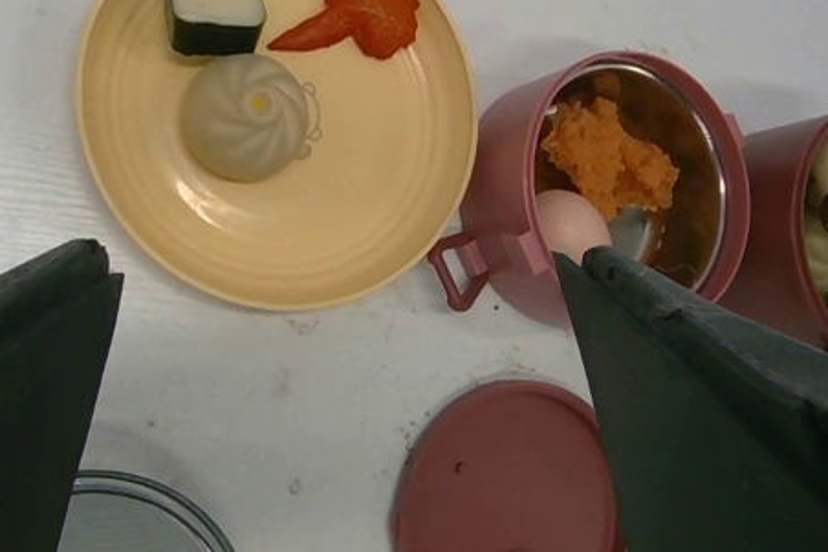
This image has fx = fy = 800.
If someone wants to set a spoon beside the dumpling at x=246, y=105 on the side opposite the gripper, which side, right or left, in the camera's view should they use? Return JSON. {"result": "left"}
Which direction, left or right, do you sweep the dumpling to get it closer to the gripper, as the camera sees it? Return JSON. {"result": "right"}
